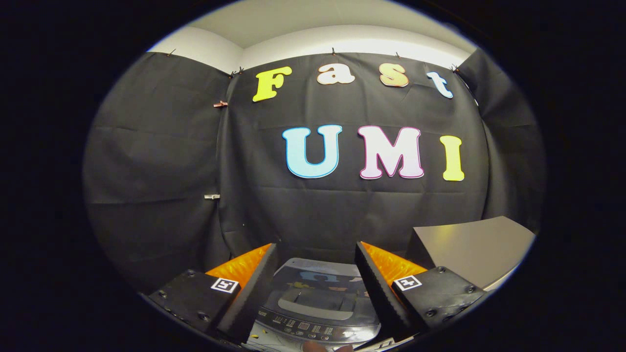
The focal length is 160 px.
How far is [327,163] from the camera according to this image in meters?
0.81

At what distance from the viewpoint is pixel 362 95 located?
76.3cm

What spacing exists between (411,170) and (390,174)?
12.3 centimetres

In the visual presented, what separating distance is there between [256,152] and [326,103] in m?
0.52

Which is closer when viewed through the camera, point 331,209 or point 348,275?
point 348,275

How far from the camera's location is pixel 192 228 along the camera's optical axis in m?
0.71

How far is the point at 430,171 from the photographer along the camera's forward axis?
702 millimetres

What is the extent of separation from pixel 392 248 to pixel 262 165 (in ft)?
3.02

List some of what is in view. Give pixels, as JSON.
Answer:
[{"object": "booth wall", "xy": [162, 161]}, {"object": "small washing machine", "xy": [318, 306]}]

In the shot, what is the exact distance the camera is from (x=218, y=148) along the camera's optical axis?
36.00 inches

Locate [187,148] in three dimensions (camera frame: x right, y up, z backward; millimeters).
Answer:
(-766, 232, -697)

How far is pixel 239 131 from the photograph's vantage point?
2.958ft

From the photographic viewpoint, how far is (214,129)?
2.885 feet

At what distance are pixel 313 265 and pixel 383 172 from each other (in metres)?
0.59

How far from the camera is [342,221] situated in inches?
31.86

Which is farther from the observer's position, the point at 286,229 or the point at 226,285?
the point at 286,229

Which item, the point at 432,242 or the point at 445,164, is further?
the point at 445,164

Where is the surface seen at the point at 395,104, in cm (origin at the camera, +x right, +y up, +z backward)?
(44.4, 50.5, -72.7)
